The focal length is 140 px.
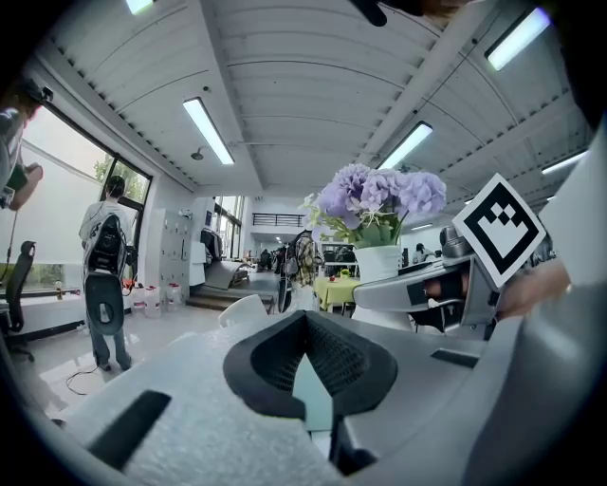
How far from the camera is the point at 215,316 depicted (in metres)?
2.13

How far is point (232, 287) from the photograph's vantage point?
3235mm

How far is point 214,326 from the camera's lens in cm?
180.7

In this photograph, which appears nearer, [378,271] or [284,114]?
[378,271]

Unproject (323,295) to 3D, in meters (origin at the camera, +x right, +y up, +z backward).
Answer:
(0.262, -0.722, -1.830)

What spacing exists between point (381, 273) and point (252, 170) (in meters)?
2.89

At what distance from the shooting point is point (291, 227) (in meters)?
5.67

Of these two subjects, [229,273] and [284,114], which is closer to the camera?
[284,114]

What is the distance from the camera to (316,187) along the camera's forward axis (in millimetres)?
3495

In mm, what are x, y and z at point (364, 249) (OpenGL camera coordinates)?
(72, -9, -164)

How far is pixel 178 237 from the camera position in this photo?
89.42 inches

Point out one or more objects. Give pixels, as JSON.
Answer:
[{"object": "flower", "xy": [377, 205]}]

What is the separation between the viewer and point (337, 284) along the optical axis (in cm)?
188.6

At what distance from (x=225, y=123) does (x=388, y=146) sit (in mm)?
2482

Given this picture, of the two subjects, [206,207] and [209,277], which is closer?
[209,277]

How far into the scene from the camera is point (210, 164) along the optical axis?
2.37 meters

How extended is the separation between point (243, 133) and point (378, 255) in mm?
2311

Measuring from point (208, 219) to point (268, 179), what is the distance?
2.27 meters
